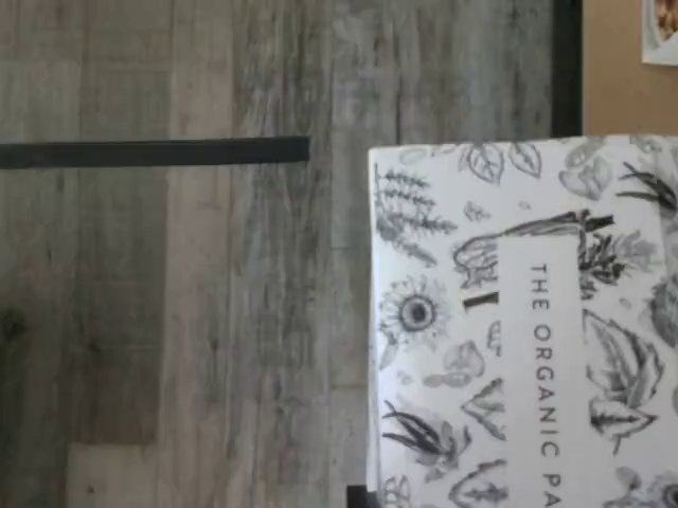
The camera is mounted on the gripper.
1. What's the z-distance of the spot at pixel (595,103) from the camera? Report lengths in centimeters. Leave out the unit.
37.0
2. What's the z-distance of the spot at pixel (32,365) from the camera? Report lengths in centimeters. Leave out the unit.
45.9
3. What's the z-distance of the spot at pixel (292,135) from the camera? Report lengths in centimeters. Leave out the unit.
45.6
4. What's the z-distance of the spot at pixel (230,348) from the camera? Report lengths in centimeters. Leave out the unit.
44.9
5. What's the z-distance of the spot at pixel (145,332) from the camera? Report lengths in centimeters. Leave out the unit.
45.4
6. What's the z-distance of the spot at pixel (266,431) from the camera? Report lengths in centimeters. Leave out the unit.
44.3
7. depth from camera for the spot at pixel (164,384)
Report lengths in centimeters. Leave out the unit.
45.0
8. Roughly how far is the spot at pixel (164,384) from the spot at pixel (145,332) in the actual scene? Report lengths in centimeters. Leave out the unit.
3.9
